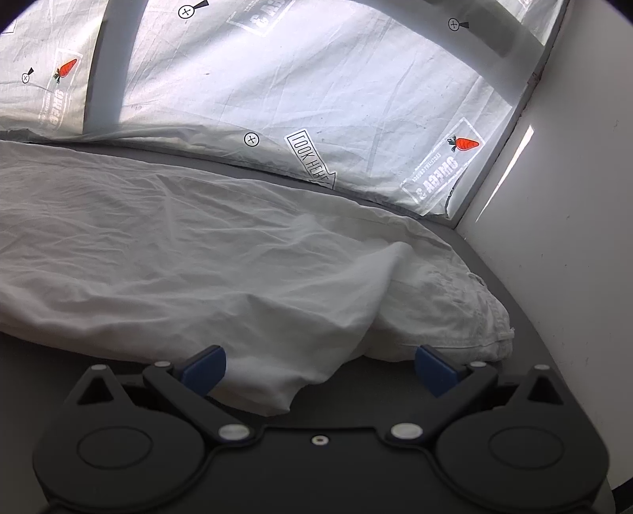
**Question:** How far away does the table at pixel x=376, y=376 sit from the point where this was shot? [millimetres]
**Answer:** The depth is 260 mm.

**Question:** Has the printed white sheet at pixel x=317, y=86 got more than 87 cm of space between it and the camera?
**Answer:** no

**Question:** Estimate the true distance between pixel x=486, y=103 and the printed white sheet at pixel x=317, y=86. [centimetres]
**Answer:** Approximately 36.1 cm.

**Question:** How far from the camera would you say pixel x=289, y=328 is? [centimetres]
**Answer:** That's 21.1 cm.

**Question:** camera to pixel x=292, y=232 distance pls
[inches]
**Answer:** It's about 14.0 in away.

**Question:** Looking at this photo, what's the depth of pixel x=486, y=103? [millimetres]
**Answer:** About 474 mm from the camera.

